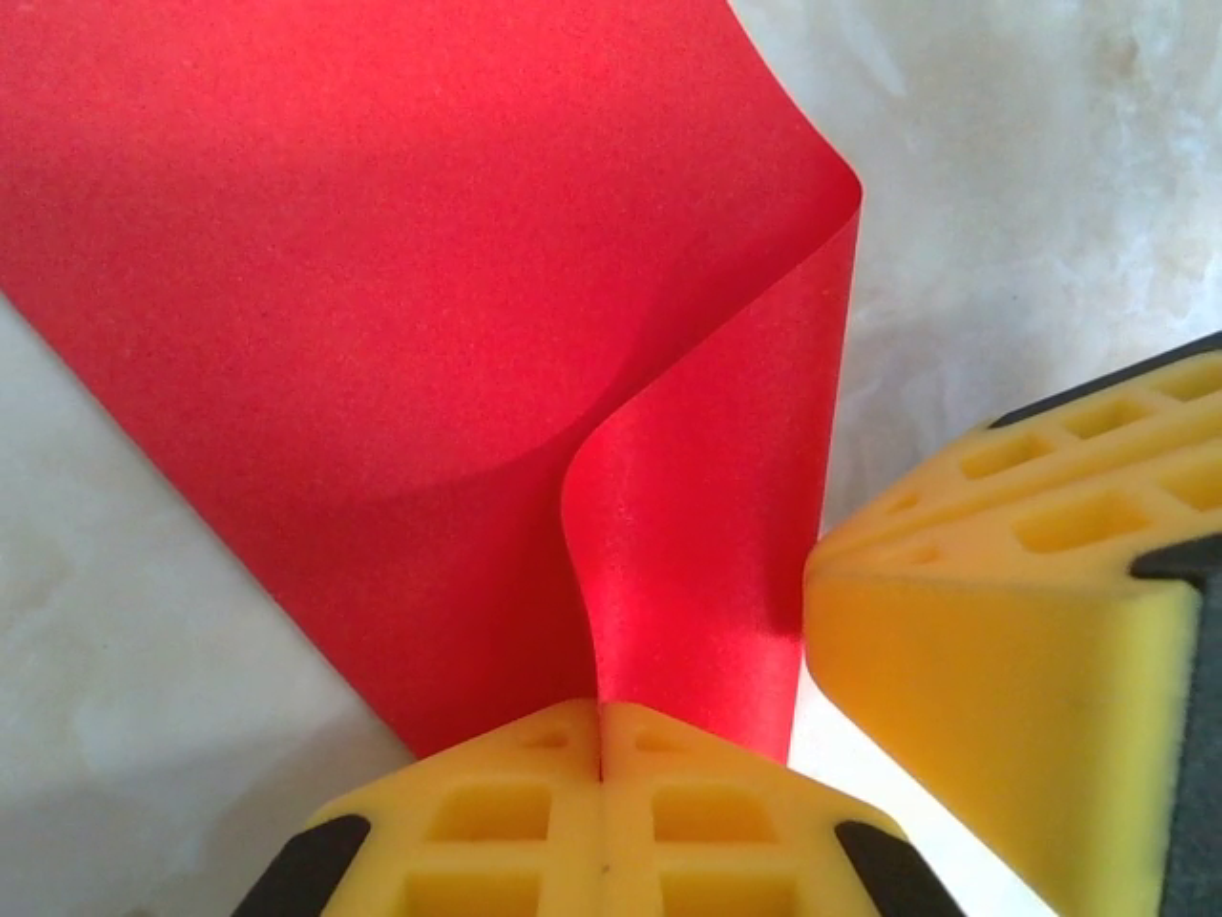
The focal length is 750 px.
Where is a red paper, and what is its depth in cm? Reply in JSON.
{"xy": [461, 291], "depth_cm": 8.8}
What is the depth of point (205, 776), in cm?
7.7
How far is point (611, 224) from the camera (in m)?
0.098
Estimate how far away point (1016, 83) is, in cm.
14.4
